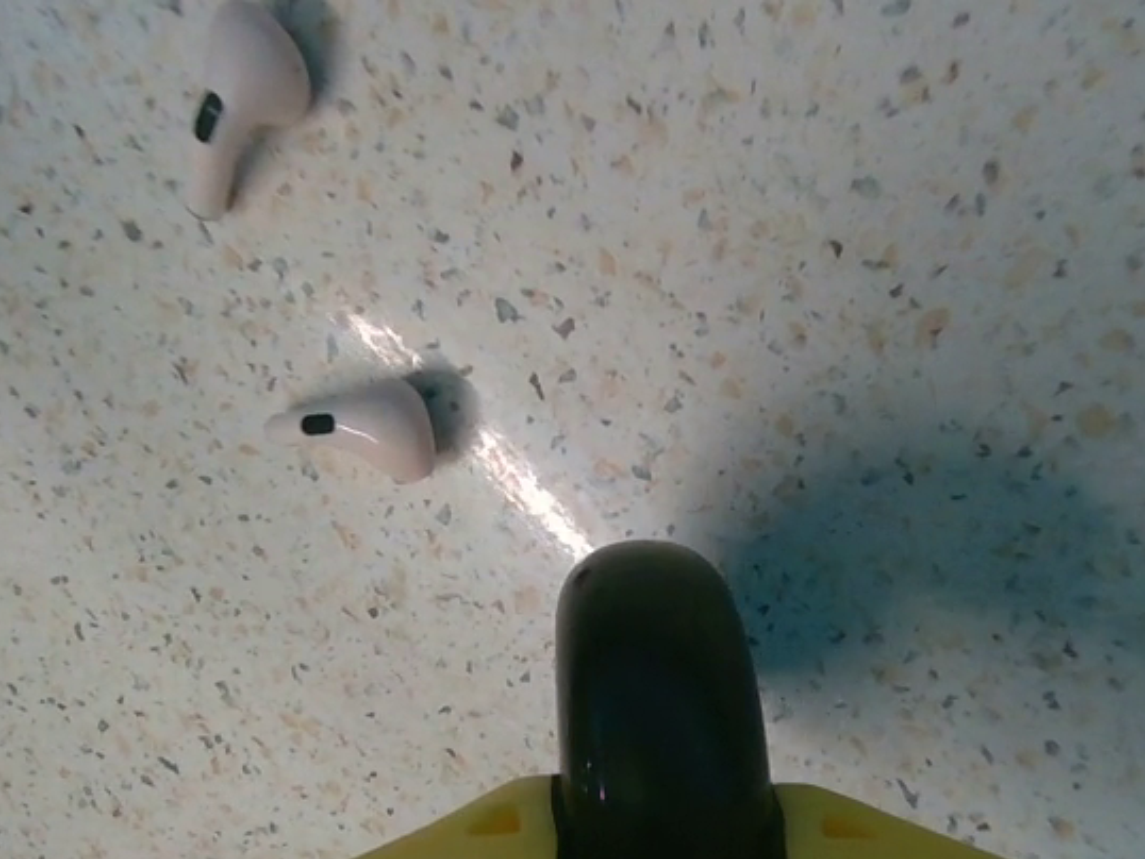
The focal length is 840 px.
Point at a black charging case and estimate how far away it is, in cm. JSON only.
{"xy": [656, 789], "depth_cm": 7.4}
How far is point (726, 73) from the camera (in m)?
0.107
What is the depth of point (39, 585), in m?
0.174
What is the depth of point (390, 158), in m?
0.124
